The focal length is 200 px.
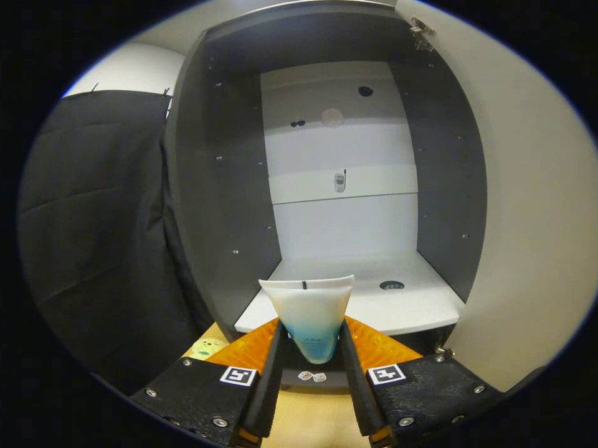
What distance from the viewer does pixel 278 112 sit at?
0.457ft

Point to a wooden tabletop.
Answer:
(311, 417)

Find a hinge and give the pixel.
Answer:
(422, 28)

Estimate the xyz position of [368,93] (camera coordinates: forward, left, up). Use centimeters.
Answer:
(12.2, -5.1, 11.8)

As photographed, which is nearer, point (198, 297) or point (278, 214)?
point (278, 214)

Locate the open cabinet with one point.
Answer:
(223, 186)

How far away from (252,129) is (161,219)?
0.732 feet

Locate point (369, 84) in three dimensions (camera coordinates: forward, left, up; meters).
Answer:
(0.119, -0.053, 0.131)

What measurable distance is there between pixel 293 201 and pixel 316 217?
0.85 inches

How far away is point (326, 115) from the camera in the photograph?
0.433 feet

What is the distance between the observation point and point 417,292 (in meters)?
0.09

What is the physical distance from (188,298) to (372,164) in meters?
0.31

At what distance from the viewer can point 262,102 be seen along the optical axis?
0.14 meters

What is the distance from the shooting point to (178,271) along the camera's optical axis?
26.0 centimetres

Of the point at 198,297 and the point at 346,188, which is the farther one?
the point at 198,297

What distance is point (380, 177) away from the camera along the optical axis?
13.1 cm

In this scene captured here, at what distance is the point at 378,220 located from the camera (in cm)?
13.9

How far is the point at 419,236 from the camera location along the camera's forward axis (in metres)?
0.13

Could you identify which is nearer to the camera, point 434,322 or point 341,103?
point 434,322

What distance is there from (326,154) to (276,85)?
3.45 inches

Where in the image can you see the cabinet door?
(534, 218)
